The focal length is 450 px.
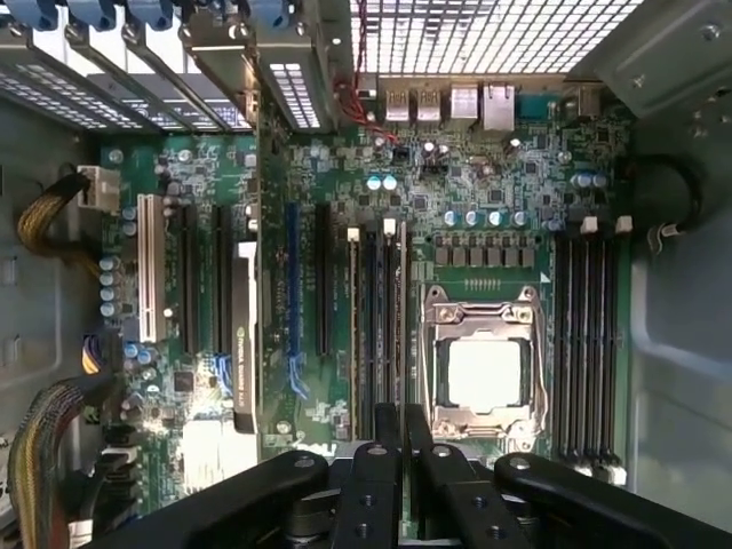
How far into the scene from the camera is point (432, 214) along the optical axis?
271mm

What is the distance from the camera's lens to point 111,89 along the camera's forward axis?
20.1 cm

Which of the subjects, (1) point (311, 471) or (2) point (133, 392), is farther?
(2) point (133, 392)

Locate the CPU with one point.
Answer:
(484, 375)

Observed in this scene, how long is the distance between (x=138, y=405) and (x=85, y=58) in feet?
0.639

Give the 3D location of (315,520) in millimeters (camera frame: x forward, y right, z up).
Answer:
(94, -11, -51)

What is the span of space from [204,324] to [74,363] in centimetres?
7.4

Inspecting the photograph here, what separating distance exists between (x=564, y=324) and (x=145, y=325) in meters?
0.247

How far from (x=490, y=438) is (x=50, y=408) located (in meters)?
0.231

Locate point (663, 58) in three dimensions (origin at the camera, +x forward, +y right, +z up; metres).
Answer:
(0.179, 0.120, 0.089)

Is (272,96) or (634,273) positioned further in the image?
(634,273)

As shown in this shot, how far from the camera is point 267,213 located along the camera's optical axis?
0.208 m

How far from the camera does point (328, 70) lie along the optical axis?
205 mm

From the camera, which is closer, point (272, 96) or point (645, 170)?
point (272, 96)

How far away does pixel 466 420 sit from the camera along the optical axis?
0.889 ft

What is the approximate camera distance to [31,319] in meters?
0.225

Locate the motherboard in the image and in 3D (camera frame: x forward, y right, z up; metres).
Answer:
(493, 173), at (0.269, 0.077, 0.064)

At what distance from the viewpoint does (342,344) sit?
0.900ft

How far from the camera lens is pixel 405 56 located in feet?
0.691
